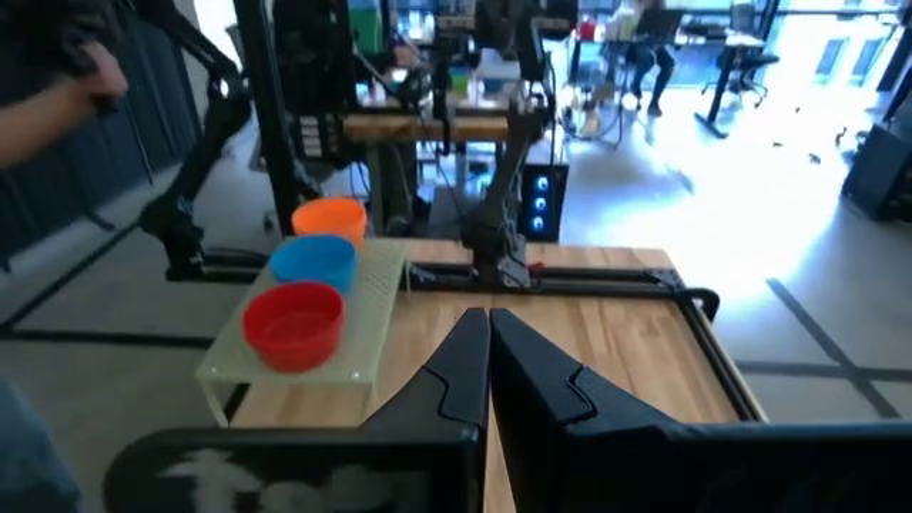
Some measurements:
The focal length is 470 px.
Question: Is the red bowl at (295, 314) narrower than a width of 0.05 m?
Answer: no

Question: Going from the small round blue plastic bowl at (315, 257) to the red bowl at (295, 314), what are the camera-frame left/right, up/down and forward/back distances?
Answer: left: 0.004 m / down: 0.075 m / back: 0.075 m

